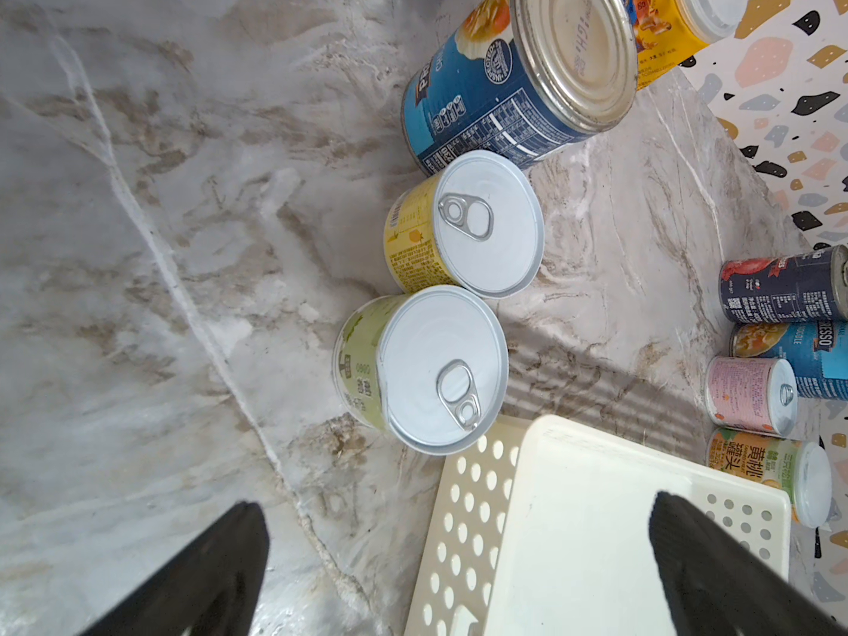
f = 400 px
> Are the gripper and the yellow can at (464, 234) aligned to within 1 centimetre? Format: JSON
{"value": false}
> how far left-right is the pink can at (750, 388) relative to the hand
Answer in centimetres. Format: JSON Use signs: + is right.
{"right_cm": 30.1}
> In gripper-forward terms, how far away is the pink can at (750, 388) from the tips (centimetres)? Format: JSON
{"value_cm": 26.5}
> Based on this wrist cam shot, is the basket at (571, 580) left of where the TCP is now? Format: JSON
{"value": false}
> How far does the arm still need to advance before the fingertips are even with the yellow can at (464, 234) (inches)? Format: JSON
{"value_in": 5.2}
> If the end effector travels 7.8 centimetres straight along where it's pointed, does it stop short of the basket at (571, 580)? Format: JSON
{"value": true}
